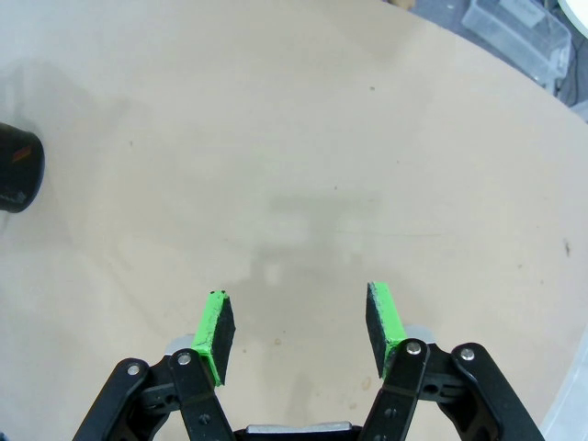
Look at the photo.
> How far does point (323, 62) lie from the point of view of this shot? Roughly is fine. Reply in plain English.
Roughly 9in from the viewpoint.
> How far does point (467, 386) lie from the point of view of this shot? Roughly is fine. Reply in plain English.
Roughly 3in from the viewpoint.
> How far does point (412, 74) lie from the point of view of this shot? Roughly is fine. Reply in plain English.
Roughly 10in from the viewpoint.
> How far does point (39, 404) lie from the point of view of this shot? Roughly is fine. Reply in plain English.
Roughly 9in from the viewpoint.
